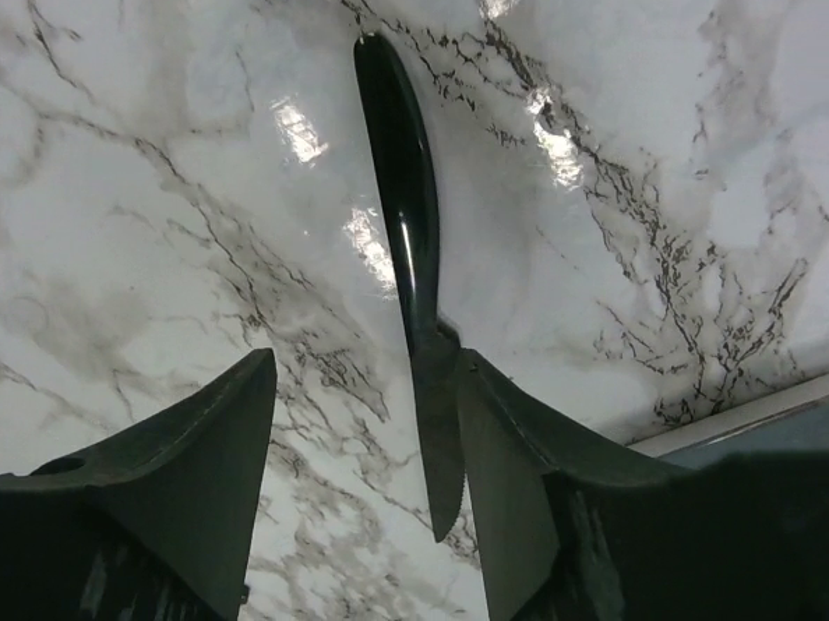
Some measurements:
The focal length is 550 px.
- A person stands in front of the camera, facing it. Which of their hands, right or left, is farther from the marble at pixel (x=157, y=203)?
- left
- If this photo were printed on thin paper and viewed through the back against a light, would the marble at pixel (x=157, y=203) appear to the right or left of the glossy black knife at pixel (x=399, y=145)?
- right
